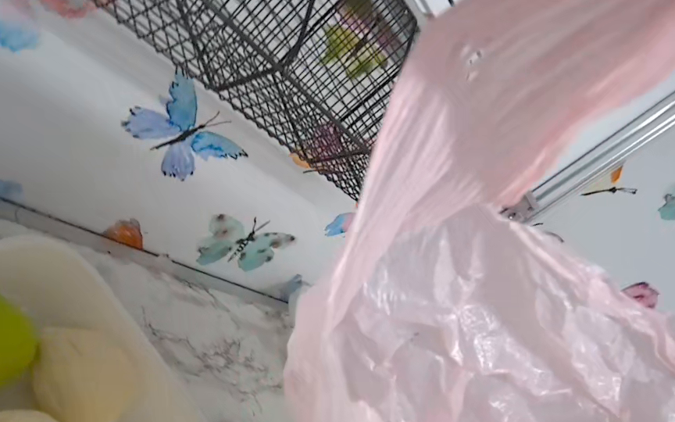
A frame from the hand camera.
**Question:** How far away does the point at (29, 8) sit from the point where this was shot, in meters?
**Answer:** Roughly 0.407 meters from the viewpoint.

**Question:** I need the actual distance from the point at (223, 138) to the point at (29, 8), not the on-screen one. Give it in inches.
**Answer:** Straight line: 8.4 inches.

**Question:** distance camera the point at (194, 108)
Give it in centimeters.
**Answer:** The camera is 53.2 centimeters from the point at (194, 108).

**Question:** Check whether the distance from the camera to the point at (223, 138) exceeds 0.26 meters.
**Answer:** yes

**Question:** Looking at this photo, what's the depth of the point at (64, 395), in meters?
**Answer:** Approximately 0.369 meters.

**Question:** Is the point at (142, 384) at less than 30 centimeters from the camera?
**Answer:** no

